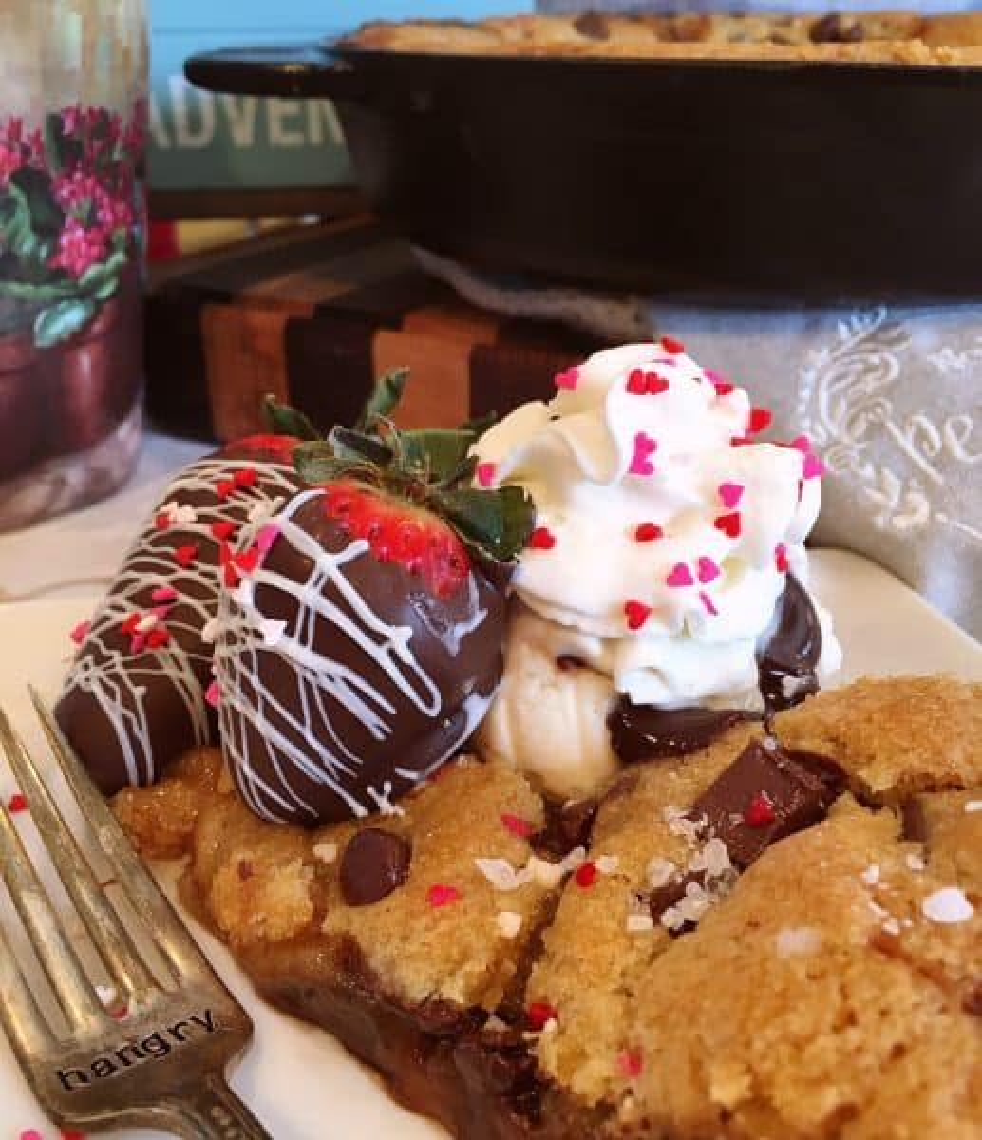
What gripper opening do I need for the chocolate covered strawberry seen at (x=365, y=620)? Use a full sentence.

Edge to edge, the chocolate covered strawberry seen at (x=365, y=620) spans 33 mm.

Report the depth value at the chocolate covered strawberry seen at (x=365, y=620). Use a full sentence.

By my estimate, the chocolate covered strawberry seen at (x=365, y=620) is 240 mm from the camera.

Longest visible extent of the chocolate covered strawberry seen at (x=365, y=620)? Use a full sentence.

The estimated length of the chocolate covered strawberry seen at (x=365, y=620) is 48 mm.

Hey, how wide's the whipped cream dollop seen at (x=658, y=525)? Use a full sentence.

The width of the whipped cream dollop seen at (x=658, y=525) is 46 mm.

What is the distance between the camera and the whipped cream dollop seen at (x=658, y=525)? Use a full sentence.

By my estimate, the whipped cream dollop seen at (x=658, y=525) is 255 mm from the camera.

